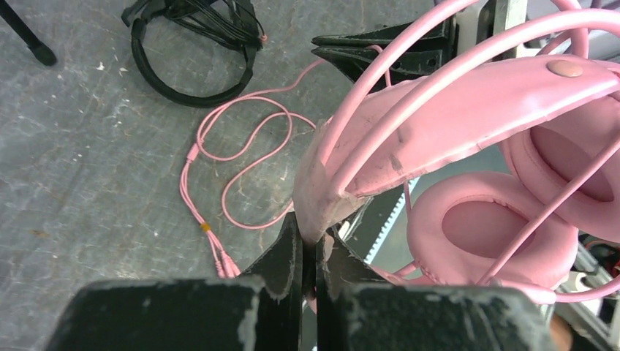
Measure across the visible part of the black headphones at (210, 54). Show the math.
True size ≈ 15.4 cm
Endpoints: (133, 54), (256, 54)
Apparent size = 256 − 133 = 123 px
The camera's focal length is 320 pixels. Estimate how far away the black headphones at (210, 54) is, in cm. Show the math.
Depth = focal length × true size ÷ apparent size = 320 × 15.4 ÷ 123 = 40.1 cm
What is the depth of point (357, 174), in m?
0.10
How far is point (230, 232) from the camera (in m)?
0.45
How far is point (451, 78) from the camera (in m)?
0.09
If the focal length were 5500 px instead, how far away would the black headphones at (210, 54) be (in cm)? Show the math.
Depth = focal length × true size ÷ apparent size = 5500 × 15.4 ÷ 123 = 688.6 cm
